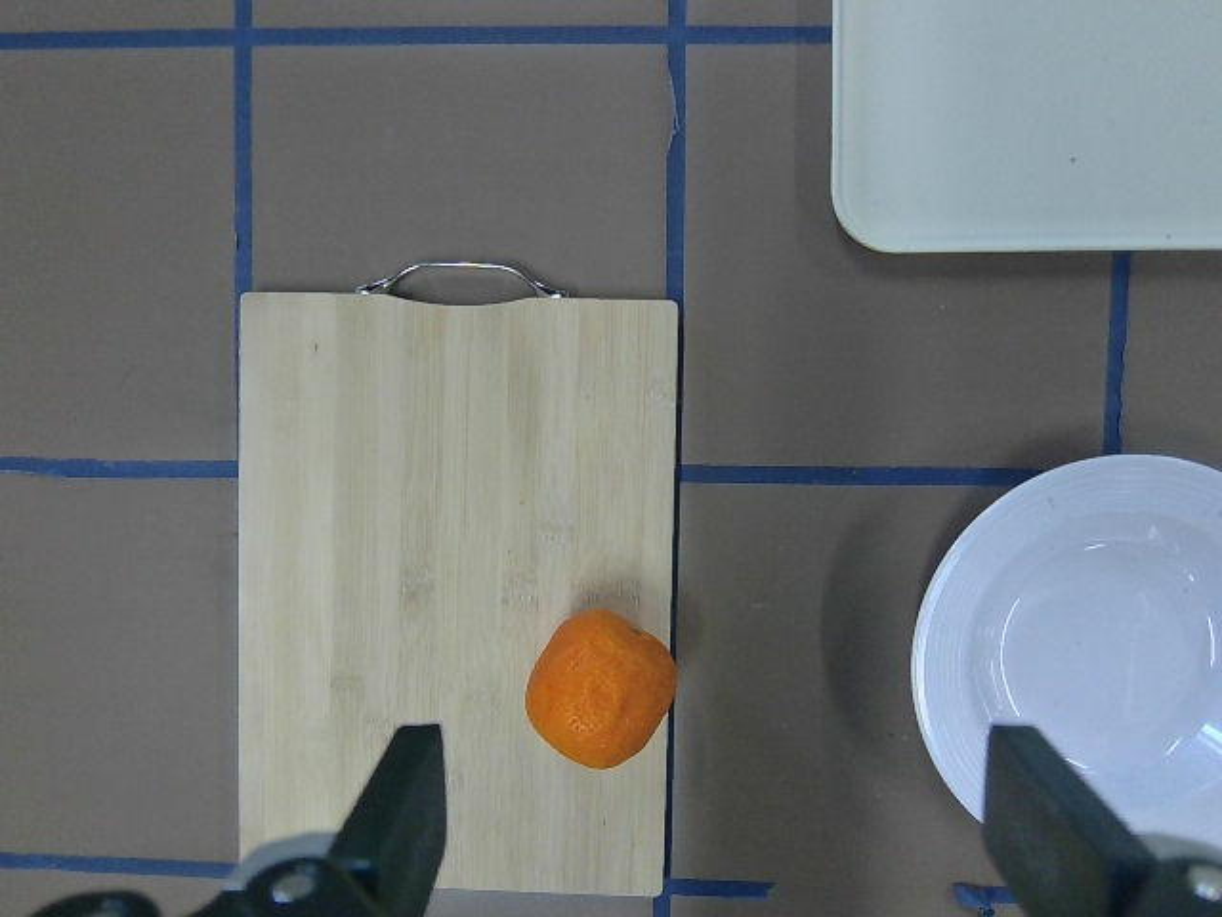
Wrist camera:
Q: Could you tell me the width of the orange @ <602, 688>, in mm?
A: 68 millimeters.
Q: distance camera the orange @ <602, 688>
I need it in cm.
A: 42.8 centimeters.
